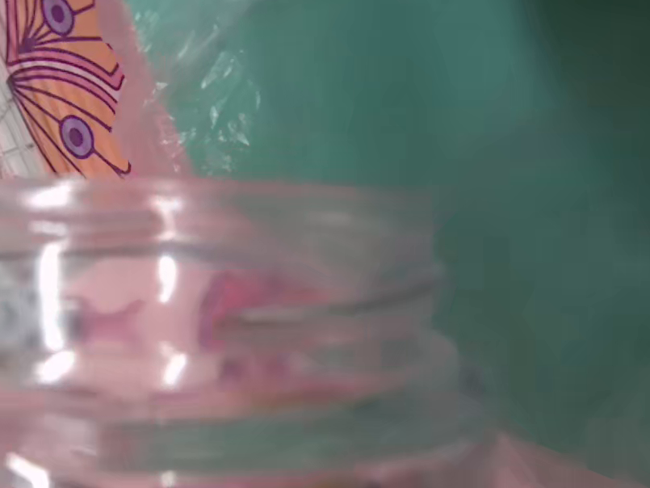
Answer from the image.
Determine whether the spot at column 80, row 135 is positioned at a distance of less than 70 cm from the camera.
Yes.
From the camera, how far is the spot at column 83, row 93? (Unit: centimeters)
31.8 cm.
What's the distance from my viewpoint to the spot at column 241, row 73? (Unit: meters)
0.215 m.
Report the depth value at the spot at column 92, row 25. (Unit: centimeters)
31.6 cm.
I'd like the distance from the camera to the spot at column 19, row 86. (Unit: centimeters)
29.7 cm.
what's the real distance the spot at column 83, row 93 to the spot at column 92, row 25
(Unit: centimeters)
4.1 cm.
